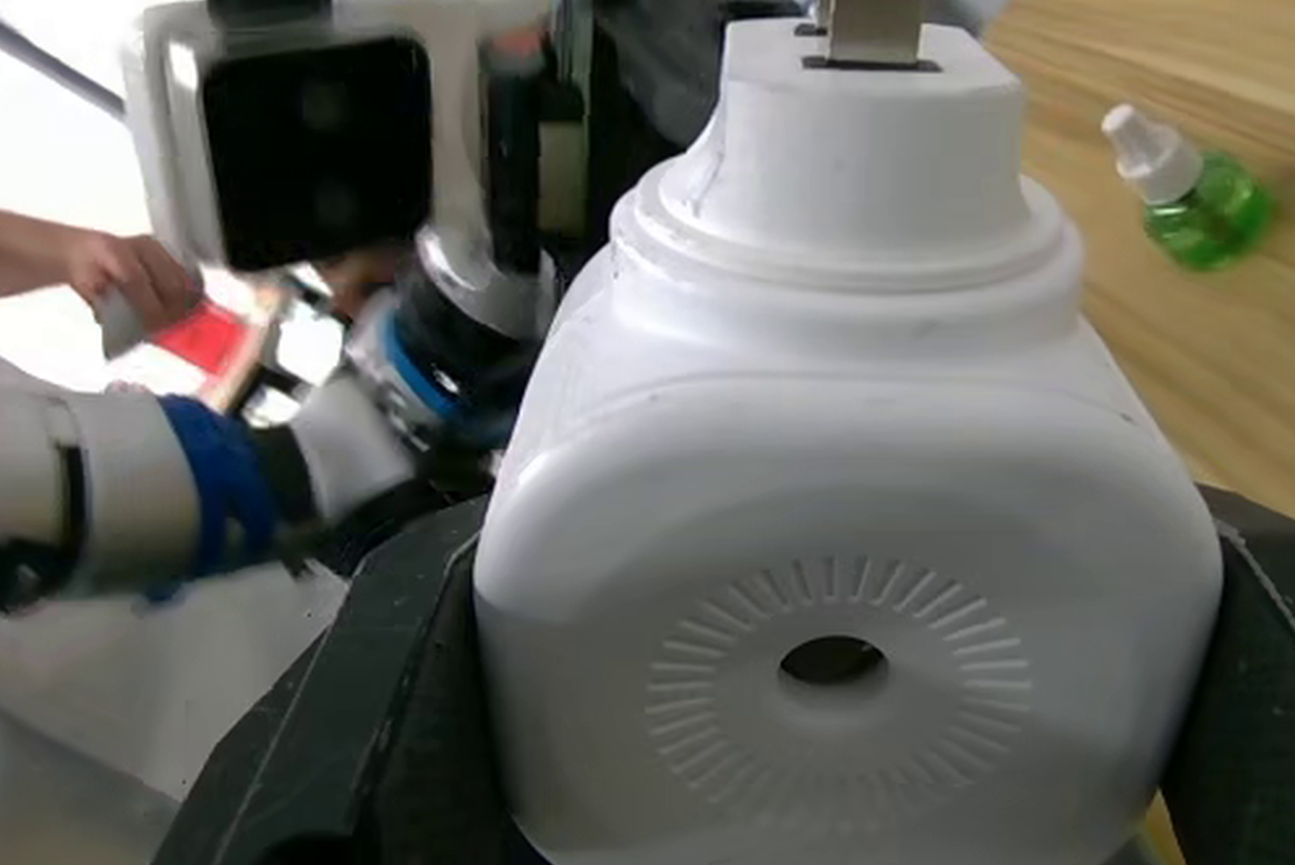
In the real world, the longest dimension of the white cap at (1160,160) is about 0.046 m.
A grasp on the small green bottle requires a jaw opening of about 0.035 m.
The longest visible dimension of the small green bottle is 0.080 m.
